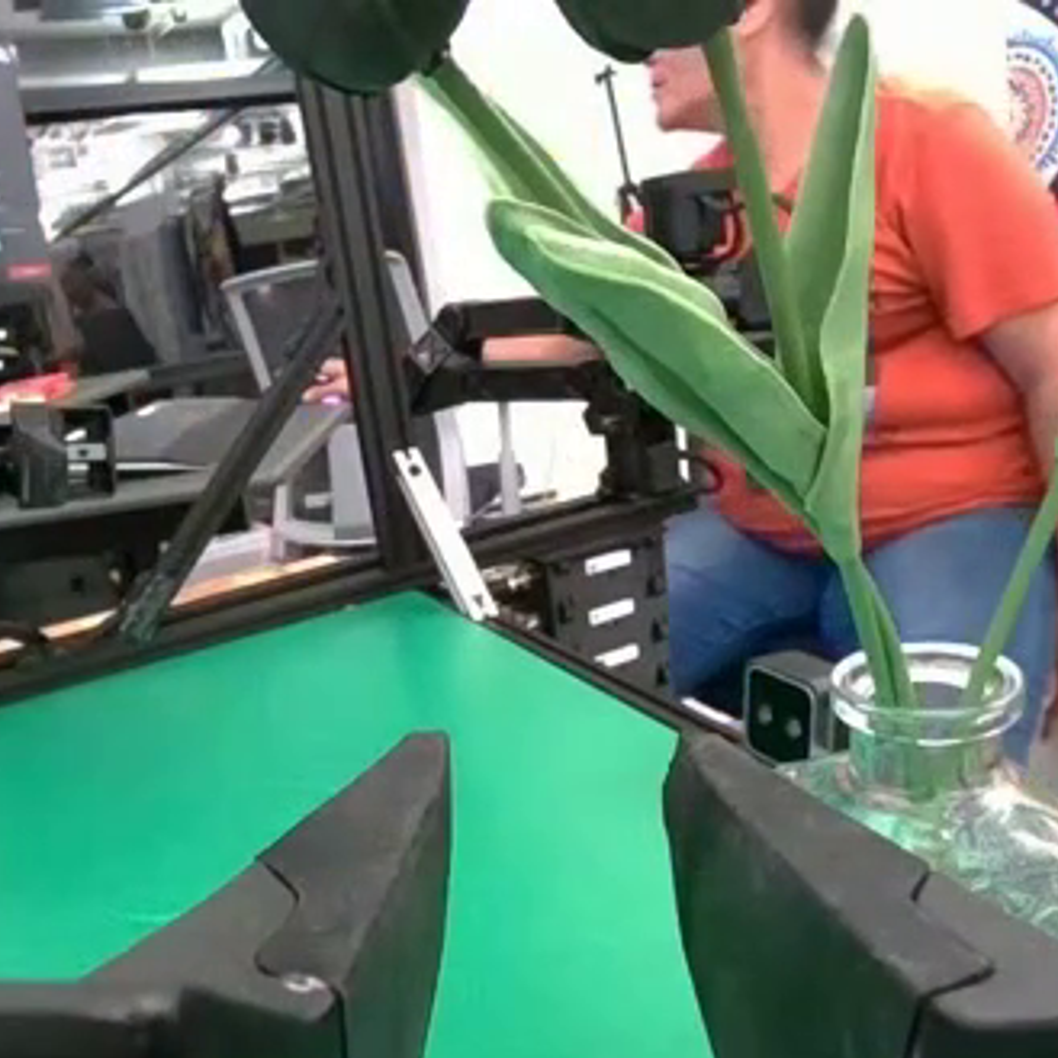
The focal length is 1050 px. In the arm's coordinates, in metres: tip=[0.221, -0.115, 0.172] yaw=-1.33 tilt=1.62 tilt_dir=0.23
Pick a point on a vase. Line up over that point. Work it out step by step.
Vase: at (924, 783)
Going straight down, the gripper lands: below the picture
Error right in the picture ≈ 0.095 m
Error up in the picture ≈ 0.143 m
Picture right, in the arm's axes = (cos(yaw), sin(yaw)) = (cos(-1.33), sin(-1.33)) = (0.238, -0.971)
Picture up, in the arm's axes = (-sin(yaw), cos(yaw)) = (0.971, 0.238)
Move = error right · picture right + error up · picture up = 0.095 · (0.238, -0.971) + 0.143 · (0.971, 0.238) = (0.161, -0.058) m
Goal = tip + move = (0.221, -0.115) + (0.161, -0.058) = (0.382, -0.173) m
Length of the move = √(0.161² + (-0.058)²) = 0.171 m
Lined up before moving (within 0.02 m)? 0.171 ≥ 0.02, so no
